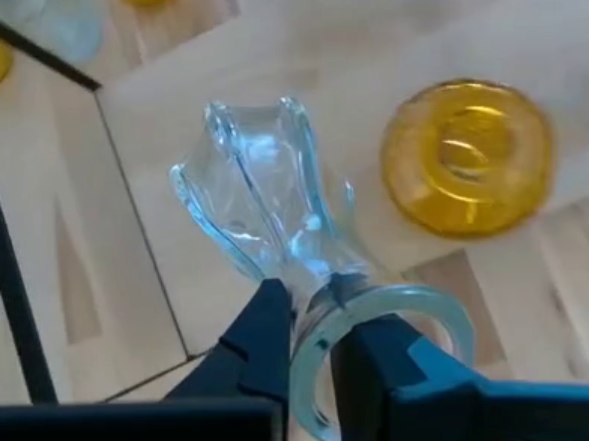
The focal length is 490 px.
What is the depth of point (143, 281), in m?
0.372
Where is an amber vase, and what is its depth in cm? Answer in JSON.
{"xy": [471, 156], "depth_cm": 19.4}
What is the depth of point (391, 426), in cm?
6.5
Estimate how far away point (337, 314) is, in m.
0.088
